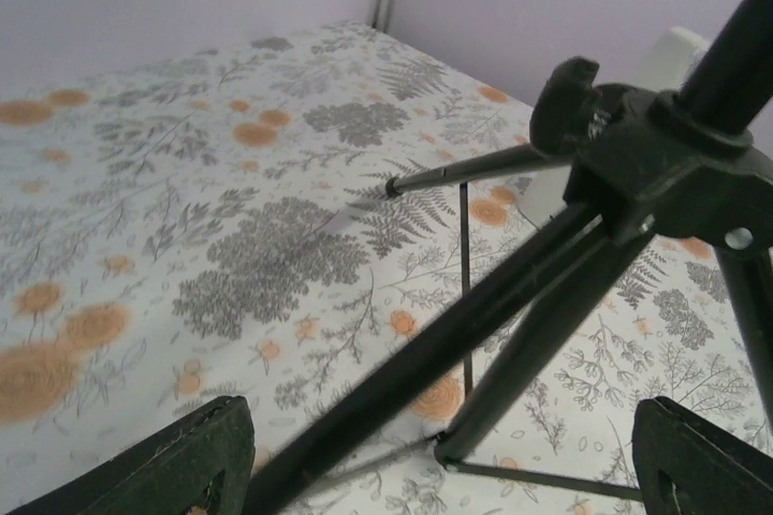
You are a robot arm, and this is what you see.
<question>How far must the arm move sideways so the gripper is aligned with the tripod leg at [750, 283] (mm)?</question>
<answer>88 mm to the right</answer>
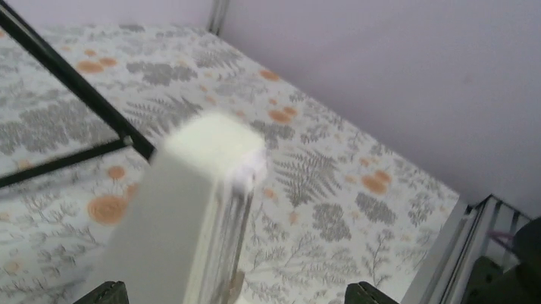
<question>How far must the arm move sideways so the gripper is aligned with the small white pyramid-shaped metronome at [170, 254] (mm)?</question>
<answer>26 mm to the left</answer>
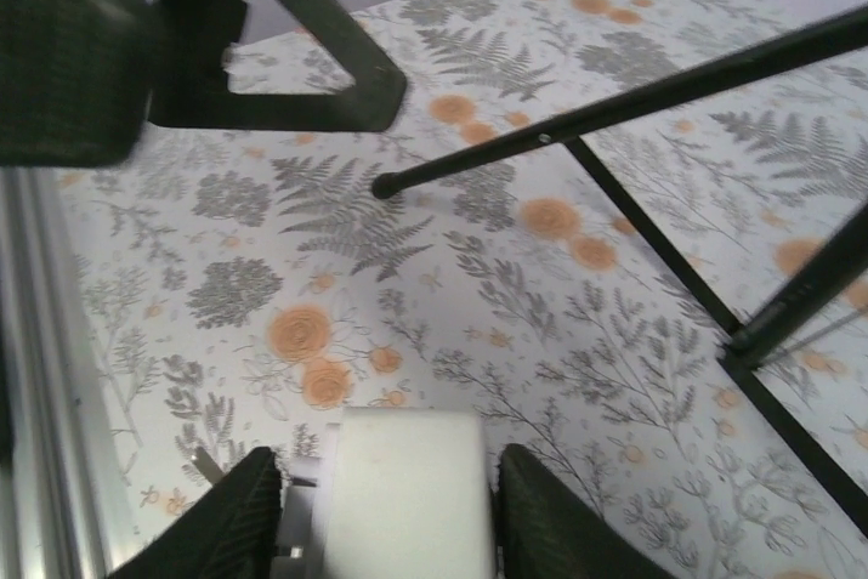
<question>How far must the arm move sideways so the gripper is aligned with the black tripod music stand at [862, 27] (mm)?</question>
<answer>144 mm to the right</answer>
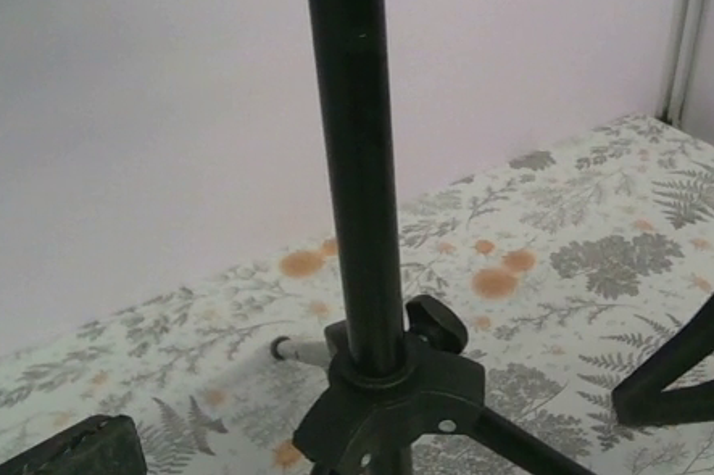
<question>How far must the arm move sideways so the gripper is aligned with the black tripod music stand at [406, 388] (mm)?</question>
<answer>21 mm to the left</answer>
